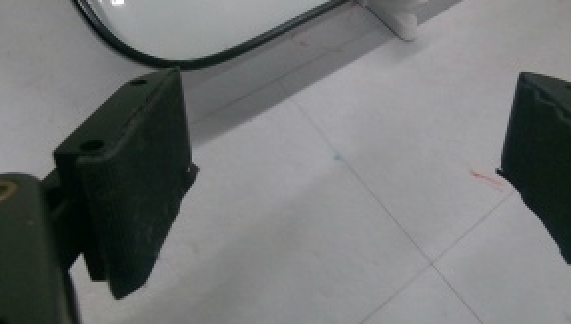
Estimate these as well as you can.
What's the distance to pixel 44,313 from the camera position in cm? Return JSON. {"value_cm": 5.5}
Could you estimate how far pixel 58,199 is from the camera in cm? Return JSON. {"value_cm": 7.8}
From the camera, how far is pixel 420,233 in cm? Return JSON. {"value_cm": 15.0}
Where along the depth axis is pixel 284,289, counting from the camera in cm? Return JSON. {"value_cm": 14.0}
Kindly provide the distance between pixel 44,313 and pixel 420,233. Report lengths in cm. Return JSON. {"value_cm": 12.2}
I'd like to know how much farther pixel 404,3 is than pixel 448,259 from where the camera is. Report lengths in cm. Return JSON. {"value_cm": 2.8}
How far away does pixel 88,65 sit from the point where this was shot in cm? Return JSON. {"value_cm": 17.7}
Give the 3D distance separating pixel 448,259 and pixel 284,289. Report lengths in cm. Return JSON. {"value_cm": 5.7}
